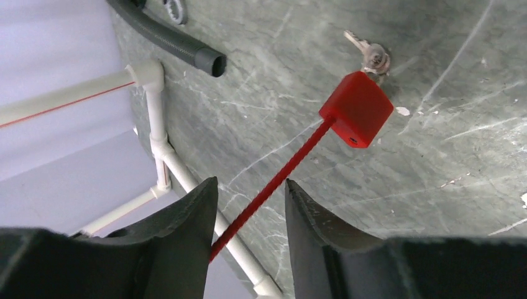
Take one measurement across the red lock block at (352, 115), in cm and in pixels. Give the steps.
Physical size ≈ 3.2 cm
Edges: (338, 135), (376, 84)
Size in the image = √((376 − 338)² + (135 − 84)²) = 64 px
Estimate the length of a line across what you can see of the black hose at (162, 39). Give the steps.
Physical size ≈ 2.4 cm
Edges: (159, 46), (169, 28)
Size in the image = √((169 − 159)² + (46 − 28)²) = 21 px
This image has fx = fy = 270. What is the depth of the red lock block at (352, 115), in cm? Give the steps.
Depth = focal length × physical size ÷ size in the image = 270 × 3.2 ÷ 64 = 13.5 cm
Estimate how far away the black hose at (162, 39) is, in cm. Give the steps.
Depth = focal length × physical size ÷ size in the image = 270 × 2.4 ÷ 21 = 30.9 cm
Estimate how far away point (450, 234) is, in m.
0.178
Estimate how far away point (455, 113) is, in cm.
14.5
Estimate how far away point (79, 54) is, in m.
0.562
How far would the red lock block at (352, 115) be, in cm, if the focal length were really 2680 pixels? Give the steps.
Depth = focal length × physical size ÷ size in the image = 2680 × 3.2 ÷ 64 = 134.0 cm
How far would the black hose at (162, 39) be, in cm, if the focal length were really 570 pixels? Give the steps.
Depth = focal length × physical size ÷ size in the image = 570 × 2.4 ÷ 21 = 65.1 cm
